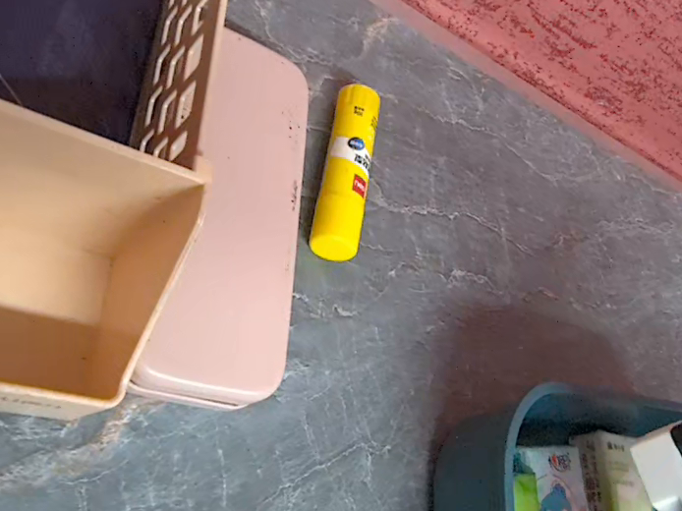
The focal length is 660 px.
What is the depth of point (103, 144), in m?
0.192
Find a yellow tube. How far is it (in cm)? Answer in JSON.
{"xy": [357, 107], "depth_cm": 37.4}
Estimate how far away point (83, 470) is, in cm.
25.1
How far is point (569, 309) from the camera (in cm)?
48.6
